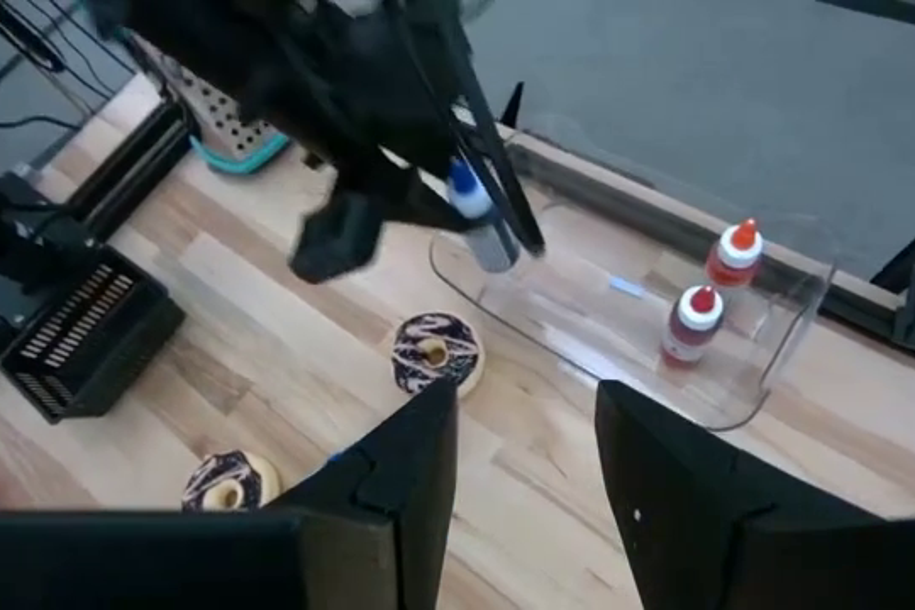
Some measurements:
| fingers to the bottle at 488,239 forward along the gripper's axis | 276 mm |
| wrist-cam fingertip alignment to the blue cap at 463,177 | left by 19 mm / up by 12 mm |
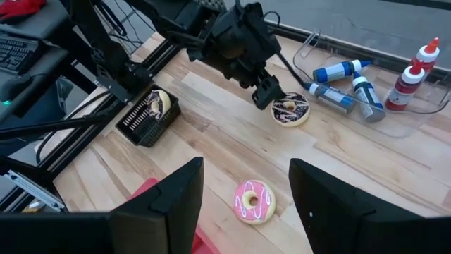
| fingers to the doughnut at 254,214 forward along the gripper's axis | 238 mm |
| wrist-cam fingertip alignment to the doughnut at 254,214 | right by 41 mm / down by 238 mm |
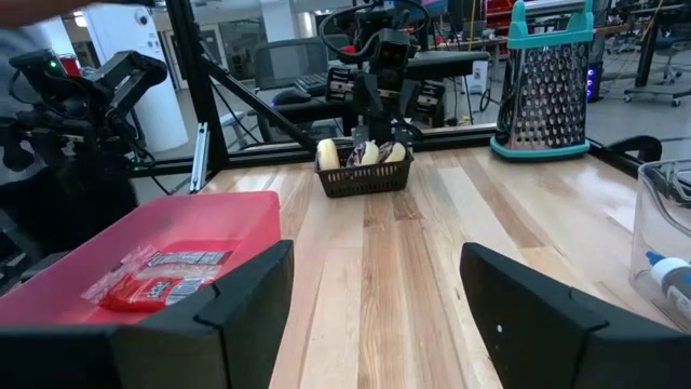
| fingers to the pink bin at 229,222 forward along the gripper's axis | 335 mm |
